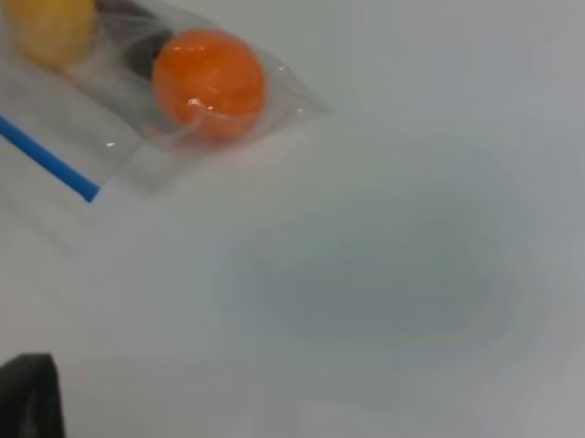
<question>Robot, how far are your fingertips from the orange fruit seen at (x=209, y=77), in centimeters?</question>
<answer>Looks like 38.9 centimeters.</answer>
